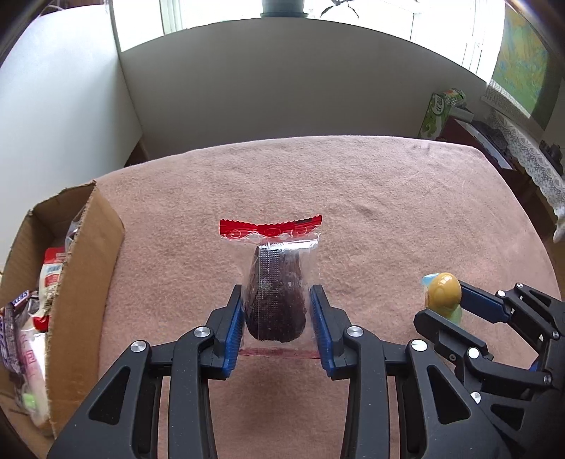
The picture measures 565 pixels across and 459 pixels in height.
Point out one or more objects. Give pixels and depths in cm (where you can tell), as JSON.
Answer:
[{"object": "lace cloth", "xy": [530, 155]}, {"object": "pink cloth", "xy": [353, 197], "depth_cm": 20.4}, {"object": "dark brown snack", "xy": [275, 296], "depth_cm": 9.0}, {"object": "green tissue box", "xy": [438, 113], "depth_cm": 58.5}, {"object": "cardboard box", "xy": [86, 254]}]

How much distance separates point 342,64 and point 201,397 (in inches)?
30.16

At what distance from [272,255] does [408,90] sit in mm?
873

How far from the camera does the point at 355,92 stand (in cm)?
58.6

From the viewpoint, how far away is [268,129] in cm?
67.1

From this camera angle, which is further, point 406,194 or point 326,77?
point 326,77

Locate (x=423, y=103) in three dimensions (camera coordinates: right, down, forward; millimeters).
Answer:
(589, -531, 614)

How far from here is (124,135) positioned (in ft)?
1.511

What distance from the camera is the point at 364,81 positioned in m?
0.551

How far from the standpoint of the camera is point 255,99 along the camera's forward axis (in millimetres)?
573

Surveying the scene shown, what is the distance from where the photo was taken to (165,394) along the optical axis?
0.095 metres

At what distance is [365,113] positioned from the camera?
65.6 cm

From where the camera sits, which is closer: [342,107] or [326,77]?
[326,77]

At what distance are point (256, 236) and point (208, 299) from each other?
68 mm

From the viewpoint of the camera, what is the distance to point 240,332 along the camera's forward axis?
0.291 feet

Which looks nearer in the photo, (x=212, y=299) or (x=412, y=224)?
(x=212, y=299)

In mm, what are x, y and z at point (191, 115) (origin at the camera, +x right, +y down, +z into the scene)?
(-273, -377, 572)

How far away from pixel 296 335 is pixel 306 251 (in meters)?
0.039
